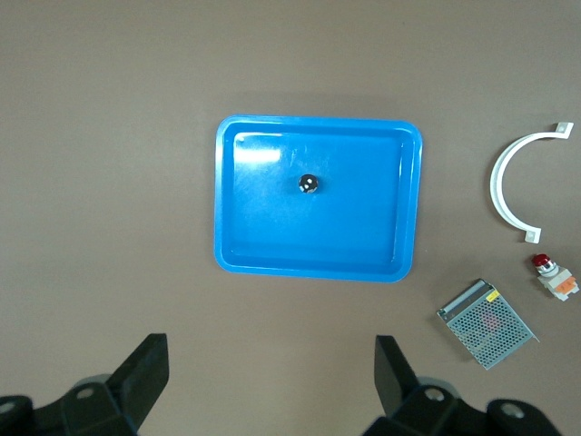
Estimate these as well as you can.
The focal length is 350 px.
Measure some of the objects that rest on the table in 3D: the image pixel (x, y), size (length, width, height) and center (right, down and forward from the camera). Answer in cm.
metal power supply: [480, 317], [12.4, 9.9, 3.7], [33.1, 17.9, 59.5] cm
blue plastic tray: [312, 197], [33.1, 26.2, 3.1], [4.0, -3.1, 59.4] cm

